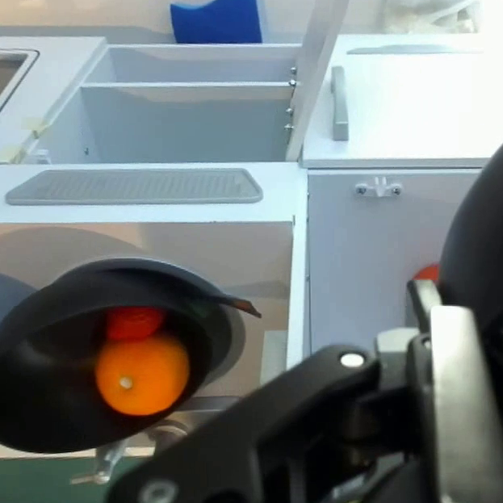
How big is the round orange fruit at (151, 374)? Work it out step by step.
Real span ≈ 7.2 cm
Edge pixels: (96, 383), (189, 369)
Span in the image = √((189 − 96)² + (383 − 369)²) = 94 px
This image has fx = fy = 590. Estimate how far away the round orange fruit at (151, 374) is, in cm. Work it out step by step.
Distance from the camera = focal length × real span ÷ span in the image = 590 × 7.2 ÷ 94 = 45.2 cm
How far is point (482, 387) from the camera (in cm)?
10.1
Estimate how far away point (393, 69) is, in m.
0.648
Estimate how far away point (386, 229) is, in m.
0.536
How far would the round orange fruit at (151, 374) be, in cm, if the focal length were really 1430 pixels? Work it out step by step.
Distance from the camera = focal length × real span ÷ span in the image = 1430 × 7.2 ÷ 94 = 109.5 cm
